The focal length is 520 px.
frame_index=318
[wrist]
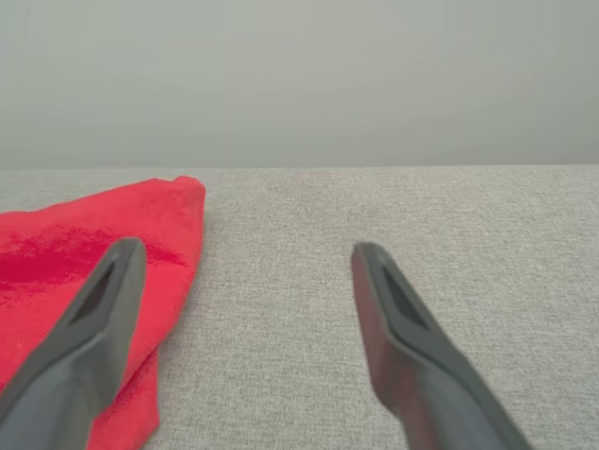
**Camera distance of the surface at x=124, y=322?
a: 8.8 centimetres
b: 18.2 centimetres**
a

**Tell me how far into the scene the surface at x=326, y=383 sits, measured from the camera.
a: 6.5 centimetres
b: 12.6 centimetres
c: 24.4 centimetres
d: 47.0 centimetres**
c

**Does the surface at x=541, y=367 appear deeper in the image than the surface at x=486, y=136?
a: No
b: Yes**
a

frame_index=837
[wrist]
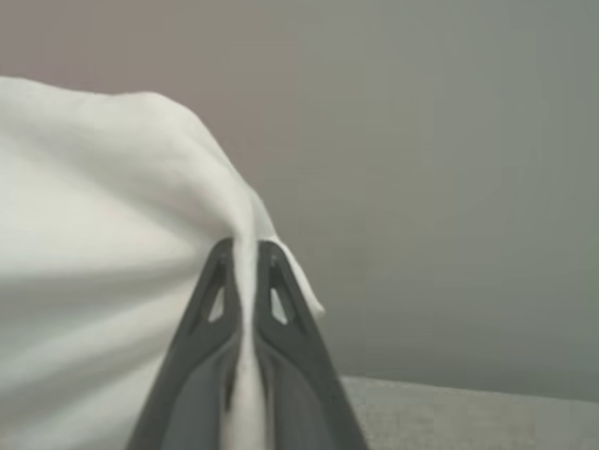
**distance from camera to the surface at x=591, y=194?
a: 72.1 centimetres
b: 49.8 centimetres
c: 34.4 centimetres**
c

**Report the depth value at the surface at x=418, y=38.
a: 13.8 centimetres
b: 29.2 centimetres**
b

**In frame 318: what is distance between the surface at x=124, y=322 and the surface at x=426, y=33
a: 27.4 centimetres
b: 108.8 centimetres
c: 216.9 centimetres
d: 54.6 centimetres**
d

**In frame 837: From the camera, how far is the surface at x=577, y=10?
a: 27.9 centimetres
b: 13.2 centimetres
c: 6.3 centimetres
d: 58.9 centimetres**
a

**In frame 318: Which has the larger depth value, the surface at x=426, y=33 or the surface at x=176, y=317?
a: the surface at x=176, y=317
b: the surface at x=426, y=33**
b

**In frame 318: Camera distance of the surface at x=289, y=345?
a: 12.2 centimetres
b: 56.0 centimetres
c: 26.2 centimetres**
c

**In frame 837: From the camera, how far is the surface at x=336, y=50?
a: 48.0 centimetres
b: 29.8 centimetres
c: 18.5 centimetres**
b

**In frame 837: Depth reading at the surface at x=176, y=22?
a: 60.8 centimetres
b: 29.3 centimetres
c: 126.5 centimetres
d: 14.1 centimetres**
b

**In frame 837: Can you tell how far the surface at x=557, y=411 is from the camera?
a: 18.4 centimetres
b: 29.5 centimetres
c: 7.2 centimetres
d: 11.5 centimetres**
b

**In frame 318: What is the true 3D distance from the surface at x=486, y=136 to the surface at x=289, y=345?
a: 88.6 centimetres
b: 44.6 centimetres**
b

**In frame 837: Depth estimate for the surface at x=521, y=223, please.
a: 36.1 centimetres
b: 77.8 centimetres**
a

